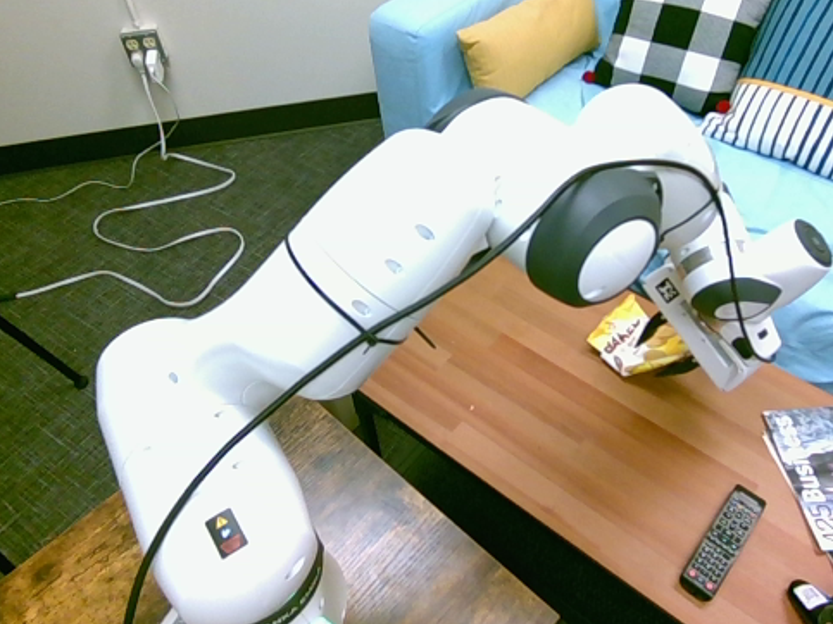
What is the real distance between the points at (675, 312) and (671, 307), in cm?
0.9
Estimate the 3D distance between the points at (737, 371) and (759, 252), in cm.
21.0
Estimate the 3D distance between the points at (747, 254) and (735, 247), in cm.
1.5
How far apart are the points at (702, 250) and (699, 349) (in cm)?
22.4
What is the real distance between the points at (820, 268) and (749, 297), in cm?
9.2
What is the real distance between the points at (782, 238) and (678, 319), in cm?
22.7
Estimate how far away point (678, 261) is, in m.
0.817
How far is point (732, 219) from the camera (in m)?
0.805
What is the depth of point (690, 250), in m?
0.801
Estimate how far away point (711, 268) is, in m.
0.777
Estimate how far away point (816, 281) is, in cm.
80.0
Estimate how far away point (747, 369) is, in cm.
89.5
